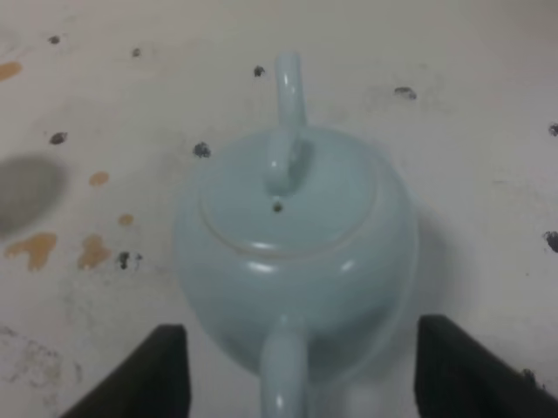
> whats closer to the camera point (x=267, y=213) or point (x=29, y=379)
Point (x=267, y=213)
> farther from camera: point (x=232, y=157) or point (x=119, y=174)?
Point (x=119, y=174)
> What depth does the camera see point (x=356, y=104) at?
276 mm
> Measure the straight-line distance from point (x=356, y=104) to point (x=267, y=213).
165 mm
